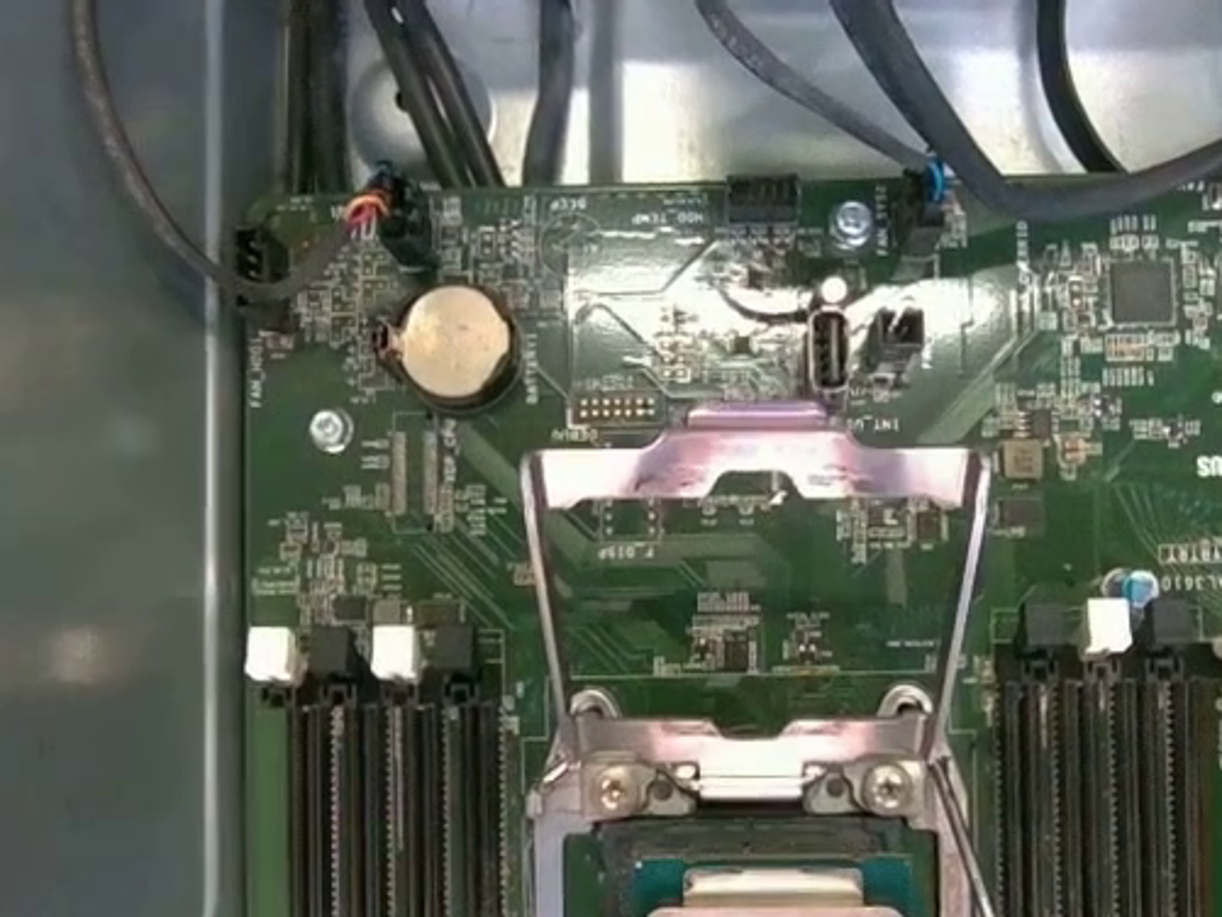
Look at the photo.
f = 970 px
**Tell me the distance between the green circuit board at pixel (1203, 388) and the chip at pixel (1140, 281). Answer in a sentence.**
The direct distance between the green circuit board at pixel (1203, 388) and the chip at pixel (1140, 281) works out to 0.9 inches.

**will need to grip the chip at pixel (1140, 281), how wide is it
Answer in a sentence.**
The chip at pixel (1140, 281) has a width of 0.4 inches.

